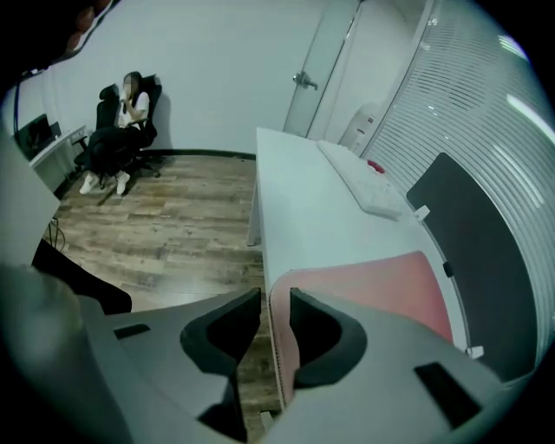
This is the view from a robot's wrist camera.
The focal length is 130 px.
> distance camera the white desk @ (304, 199)
From where the picture was taken, the white desk @ (304, 199) is about 20.5cm away.
> What's the camera depth reading for the pink desk mat @ (372, 286)?
The distance from the camera to the pink desk mat @ (372, 286) is 13.1cm.
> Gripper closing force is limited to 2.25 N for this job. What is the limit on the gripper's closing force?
The closing force is limited to 2.25 N.
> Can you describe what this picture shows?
A gripper's dark-tipped jaws are over a white desk with a pink sheet on it, while a person sits in a black office chair across the room.
> Depth reading at pixel (325, 315)?
Looking through the camera, pixel (325, 315) is about 6.1cm away.
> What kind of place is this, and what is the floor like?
It looks like an office with a wood-look plank floor.
